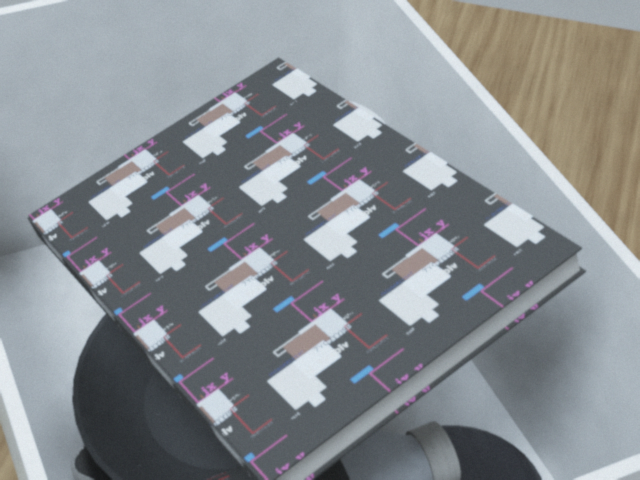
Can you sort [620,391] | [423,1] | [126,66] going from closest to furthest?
[620,391] < [126,66] < [423,1]

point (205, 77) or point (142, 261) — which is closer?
point (142, 261)

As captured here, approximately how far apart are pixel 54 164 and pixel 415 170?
0.265 m

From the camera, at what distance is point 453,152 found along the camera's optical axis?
2.060ft

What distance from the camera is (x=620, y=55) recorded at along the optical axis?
905 millimetres

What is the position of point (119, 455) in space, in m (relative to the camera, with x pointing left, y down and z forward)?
(0.100, 0.108, 0.602)

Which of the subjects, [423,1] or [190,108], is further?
[423,1]

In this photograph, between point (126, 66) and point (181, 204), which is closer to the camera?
point (181, 204)

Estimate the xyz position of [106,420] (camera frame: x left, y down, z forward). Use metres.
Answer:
(0.110, 0.093, 0.617)

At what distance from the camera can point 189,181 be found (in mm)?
572

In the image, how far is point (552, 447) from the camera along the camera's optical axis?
0.615 meters

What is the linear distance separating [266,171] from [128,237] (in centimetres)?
7.1

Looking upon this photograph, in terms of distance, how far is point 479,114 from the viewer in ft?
1.930

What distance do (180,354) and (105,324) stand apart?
0.553 feet

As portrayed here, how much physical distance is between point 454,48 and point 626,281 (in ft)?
1.432

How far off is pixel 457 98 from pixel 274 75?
0.095m

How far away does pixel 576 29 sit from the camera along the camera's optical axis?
93.0cm

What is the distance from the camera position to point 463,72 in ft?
1.961

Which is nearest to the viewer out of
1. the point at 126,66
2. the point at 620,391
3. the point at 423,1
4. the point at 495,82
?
the point at 620,391

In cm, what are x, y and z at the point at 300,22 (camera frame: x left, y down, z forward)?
(1.2, -12.9, 71.4)

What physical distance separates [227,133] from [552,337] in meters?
0.187

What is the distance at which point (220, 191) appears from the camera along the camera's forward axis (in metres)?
0.560

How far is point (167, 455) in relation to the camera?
2.017 feet
